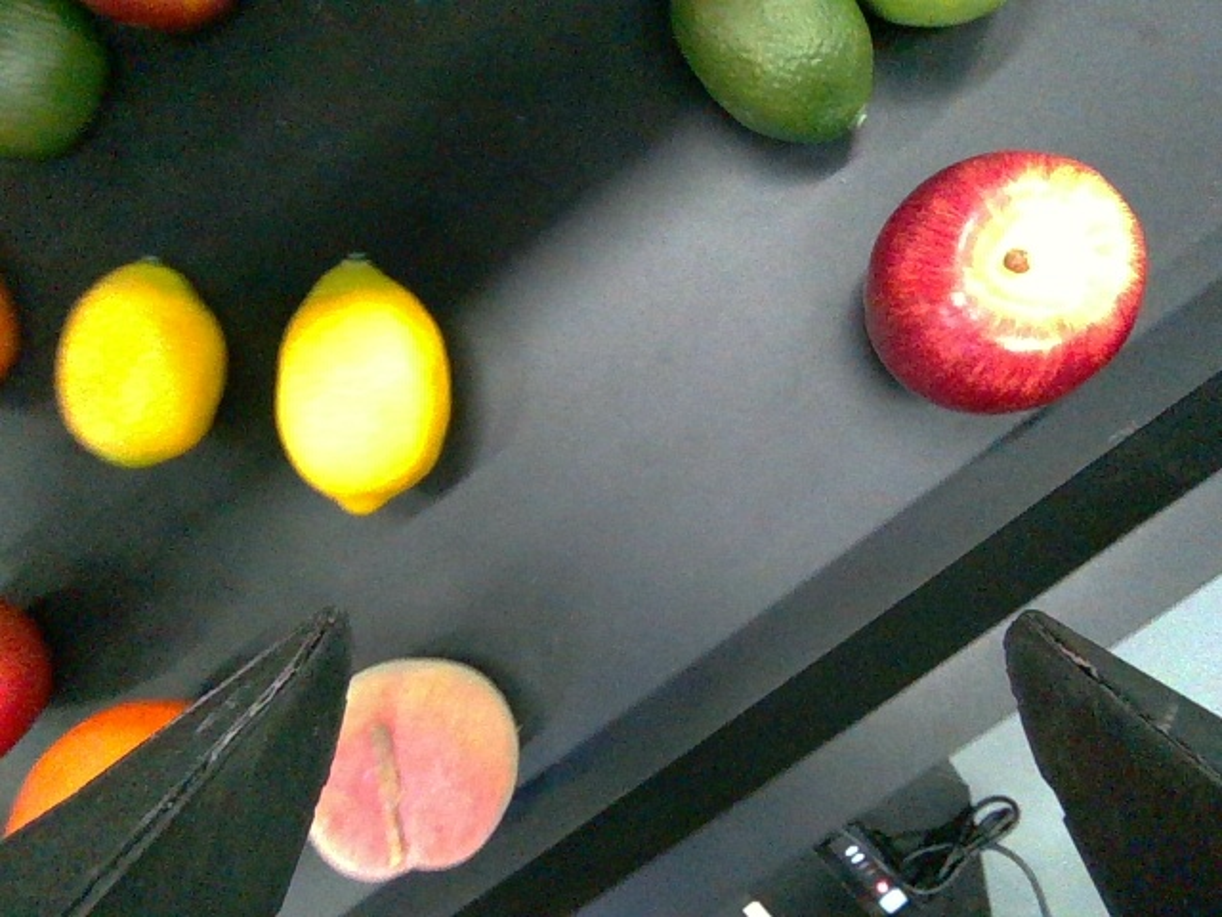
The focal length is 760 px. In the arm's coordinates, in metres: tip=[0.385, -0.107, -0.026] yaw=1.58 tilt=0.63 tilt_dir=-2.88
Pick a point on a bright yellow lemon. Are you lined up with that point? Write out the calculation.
Bright yellow lemon: pixel (365, 383)
Going straight down, the gripper lands at: (722, 567)
Error right in the image ≈ -0.126 m
Error up in the image ≈ 0.066 m
Image right, in the arm's axes = (cos(yaw), sin(yaw)) = (cos(1.58), sin(1.58)) = (-0.009, 1.000)
Image up, in the arm's axes = (-sin(yaw), cos(yaw)) = (-1.000, -0.009)
Move = error right × image right + error up × image up = -0.126 × (-0.009, 1.000) + 0.066 × (-1.000, -0.009) = (-0.065, -0.127) m
New position = tip + move = (0.385, -0.107) + (-0.065, -0.127) = (0.320, -0.234) m
Length of the move = √((-0.065)² + (-0.127)²) = 0.143 m
Lined up (within 0.02 m)? 0.143 ≥ 0.02, so no
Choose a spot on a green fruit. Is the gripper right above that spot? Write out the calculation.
Green fruit: pixel (774, 63)
Going straight down, the gripper lands at: (722, 567)
Error right in the image ≈ 0.020 m
Error up in the image ≈ 0.179 m
Image right, in the arm's axes = (cos(yaw), sin(yaw)) = (cos(1.58), sin(1.58)) = (-0.009, 1.000)
Image up, in the arm's axes = (-sin(yaw), cos(yaw)) = (-1.000, -0.009)
Move = error right × image right + error up × image up = 0.020 × (-0.009, 1.000) + 0.179 × (-1.000, -0.009) = (-0.179, 0.018) m
New position = tip + move = (0.385, -0.107) + (-0.179, 0.018) = (0.206, -0.089) m
Length of the move = √((-0.179)² + 0.018²) = 0.180 m
Lined up (within 0.02 m)? 0.180 ≥ 0.02, so no
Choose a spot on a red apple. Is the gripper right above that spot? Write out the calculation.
Red apple: pixel (1007, 281)
Going straight down, the gripper lands at: (722, 567)
Error right in the image ≈ 0.084 m
Error up in the image ≈ 0.087 m
Image right, in the arm's axes = (cos(yaw), sin(yaw)) = (cos(1.58), sin(1.58)) = (-0.009, 1.000)
Image up, in the arm's axes = (-sin(yaw), cos(yaw)) = (-1.000, -0.009)
Move = error right × image right + error up × image up = 0.084 × (-0.009, 1.000) + 0.087 × (-1.000, -0.009) = (-0.088, 0.083) m
New position = tip + move = (0.385, -0.107) + (-0.088, 0.083) = (0.297, -0.024) m
Length of the move = √((-0.088)² + 0.083²) = 0.121 m
Lined up (within 0.02 m)? 0.121 ≥ 0.02, so no
